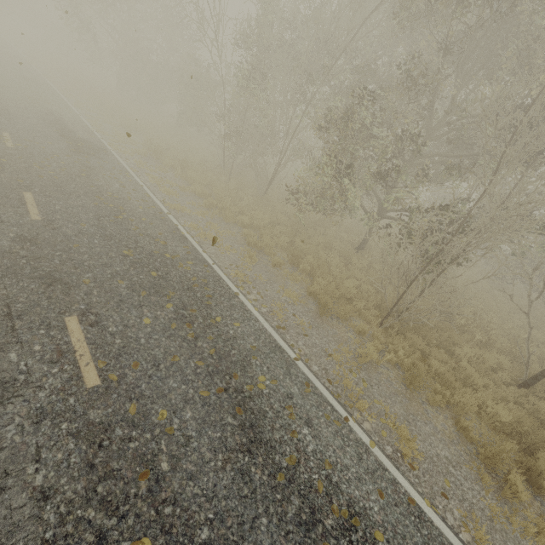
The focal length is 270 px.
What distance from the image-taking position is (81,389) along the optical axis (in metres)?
3.89

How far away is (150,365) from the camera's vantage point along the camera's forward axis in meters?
4.57

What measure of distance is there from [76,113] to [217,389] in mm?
18684

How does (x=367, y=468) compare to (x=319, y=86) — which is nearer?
(x=367, y=468)

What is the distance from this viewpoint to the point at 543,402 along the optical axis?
322 inches

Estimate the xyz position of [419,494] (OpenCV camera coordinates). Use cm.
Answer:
(246, 372, 457)

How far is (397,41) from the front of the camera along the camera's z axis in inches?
466

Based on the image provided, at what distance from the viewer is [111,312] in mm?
5164

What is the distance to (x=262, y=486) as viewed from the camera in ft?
12.2

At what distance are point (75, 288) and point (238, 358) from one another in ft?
11.4

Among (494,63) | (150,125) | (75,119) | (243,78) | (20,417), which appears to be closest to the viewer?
(20,417)

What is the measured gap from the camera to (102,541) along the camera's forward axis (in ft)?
9.21

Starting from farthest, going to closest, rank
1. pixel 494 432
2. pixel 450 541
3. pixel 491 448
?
1. pixel 494 432
2. pixel 491 448
3. pixel 450 541

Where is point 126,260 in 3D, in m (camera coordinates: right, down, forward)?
(-3.52, -0.30, 6.57)

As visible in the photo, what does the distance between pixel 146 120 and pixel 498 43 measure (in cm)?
2083

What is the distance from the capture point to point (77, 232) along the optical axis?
6.73 meters

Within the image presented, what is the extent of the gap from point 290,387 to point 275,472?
1569 millimetres

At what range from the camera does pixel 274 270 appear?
9.32 metres

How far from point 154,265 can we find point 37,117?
11764 millimetres

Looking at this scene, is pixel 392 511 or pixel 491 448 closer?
pixel 392 511

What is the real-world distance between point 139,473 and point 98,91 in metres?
30.1

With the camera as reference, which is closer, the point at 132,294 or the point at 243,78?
the point at 132,294
